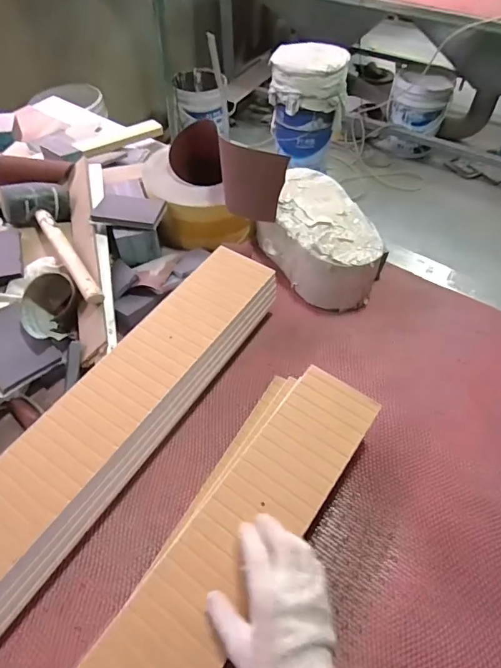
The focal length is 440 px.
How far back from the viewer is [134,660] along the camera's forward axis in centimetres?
42.9

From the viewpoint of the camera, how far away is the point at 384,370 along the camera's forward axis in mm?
730

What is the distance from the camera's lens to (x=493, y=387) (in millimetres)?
678

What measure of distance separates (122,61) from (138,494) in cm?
178.4

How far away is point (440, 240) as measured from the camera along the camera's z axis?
1909mm

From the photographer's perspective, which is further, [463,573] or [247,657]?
[463,573]

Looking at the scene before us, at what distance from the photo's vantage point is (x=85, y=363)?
655mm

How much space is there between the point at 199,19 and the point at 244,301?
1.947m

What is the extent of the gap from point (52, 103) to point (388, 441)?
1259 mm

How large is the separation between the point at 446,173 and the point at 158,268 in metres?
1.785

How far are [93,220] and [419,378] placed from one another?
2.036 ft

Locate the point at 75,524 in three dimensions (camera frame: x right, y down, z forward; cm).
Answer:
(-21.3, 23.2, 53.6)

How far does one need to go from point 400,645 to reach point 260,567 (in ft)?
0.745

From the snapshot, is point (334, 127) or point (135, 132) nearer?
point (135, 132)

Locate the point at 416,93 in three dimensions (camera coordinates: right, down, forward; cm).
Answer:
(72.8, -105.5, 193.2)

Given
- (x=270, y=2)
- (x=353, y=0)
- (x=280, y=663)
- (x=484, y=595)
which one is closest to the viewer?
(x=280, y=663)

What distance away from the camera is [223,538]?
0.502 metres

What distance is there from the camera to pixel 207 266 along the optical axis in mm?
712

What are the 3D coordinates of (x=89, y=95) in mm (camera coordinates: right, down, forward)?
(-578, -859, 1582)

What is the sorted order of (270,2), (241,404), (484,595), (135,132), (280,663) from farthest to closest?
(270,2) > (135,132) > (241,404) > (484,595) > (280,663)

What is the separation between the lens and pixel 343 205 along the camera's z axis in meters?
0.809

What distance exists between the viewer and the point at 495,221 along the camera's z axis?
1.850 m

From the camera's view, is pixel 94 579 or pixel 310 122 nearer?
pixel 94 579
